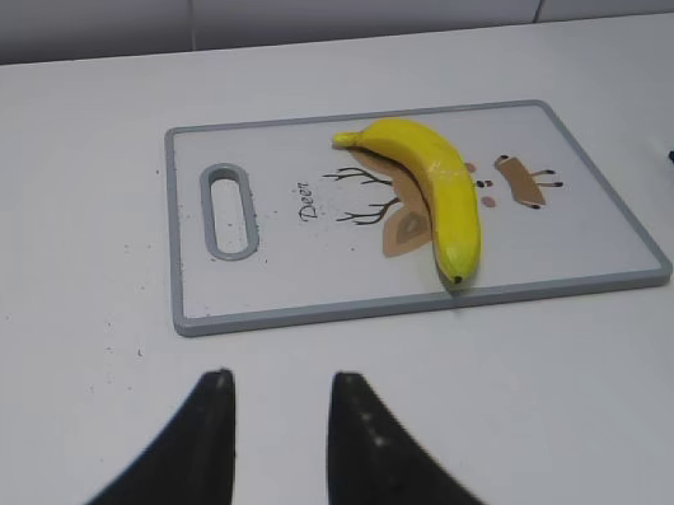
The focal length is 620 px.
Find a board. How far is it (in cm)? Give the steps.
Position in the image: (294, 230)
Edges: (169, 233), (617, 195)
Size in the image = √((617 - 169)² + (233 - 195)²) = 450 px
True size ≈ 36.4 cm
Distance from the camera = focal length × true size / size in the image = 620 × 36.4 / 450 = 50.2 cm
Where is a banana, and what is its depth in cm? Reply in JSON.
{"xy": [407, 141], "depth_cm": 51.2}
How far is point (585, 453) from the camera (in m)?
0.37
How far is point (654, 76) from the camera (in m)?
0.65
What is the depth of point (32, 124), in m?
0.58
